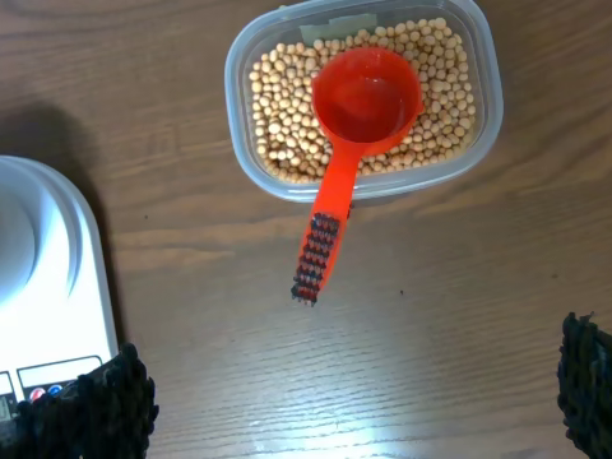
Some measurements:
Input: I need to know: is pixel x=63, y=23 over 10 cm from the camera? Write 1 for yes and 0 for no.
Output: 1
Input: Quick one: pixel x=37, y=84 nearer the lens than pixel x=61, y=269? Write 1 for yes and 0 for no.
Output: 0
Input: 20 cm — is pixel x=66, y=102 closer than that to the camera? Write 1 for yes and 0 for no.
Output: 0
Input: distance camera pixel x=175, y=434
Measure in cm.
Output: About 32.7 cm
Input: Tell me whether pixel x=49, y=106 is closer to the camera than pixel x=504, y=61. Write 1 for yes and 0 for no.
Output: 0
